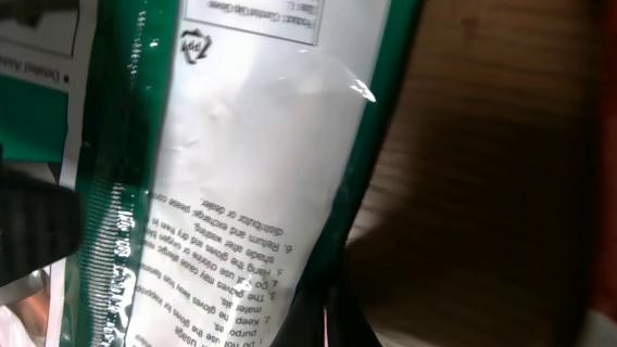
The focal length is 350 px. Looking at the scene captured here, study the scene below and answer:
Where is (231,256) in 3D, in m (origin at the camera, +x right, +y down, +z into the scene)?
(-0.020, 0.021, 0.091)

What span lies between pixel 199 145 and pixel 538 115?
7.8 cm

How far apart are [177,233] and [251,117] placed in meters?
0.04

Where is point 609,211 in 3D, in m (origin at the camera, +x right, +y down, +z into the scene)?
(0.056, 0.007, 0.064)

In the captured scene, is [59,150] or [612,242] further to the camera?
[59,150]

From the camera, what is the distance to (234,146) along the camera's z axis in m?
0.09

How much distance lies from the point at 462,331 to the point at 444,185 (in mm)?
36

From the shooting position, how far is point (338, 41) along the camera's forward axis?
0.08m

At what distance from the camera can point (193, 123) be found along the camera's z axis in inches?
3.53

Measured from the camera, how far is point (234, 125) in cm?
8.6

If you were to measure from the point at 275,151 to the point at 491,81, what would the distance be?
0.05m

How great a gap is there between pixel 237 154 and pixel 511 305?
0.239ft

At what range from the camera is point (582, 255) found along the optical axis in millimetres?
71

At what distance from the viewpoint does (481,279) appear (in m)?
0.08

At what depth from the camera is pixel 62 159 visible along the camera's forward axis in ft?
0.32

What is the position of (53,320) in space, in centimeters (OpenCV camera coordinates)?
(-8.7, 5.0, 12.1)

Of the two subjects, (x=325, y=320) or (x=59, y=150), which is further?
(x=59, y=150)

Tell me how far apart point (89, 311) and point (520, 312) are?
0.12 m

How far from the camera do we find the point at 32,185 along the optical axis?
0.07 m

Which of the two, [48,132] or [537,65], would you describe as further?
[48,132]

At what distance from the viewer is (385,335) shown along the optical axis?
0.09 m
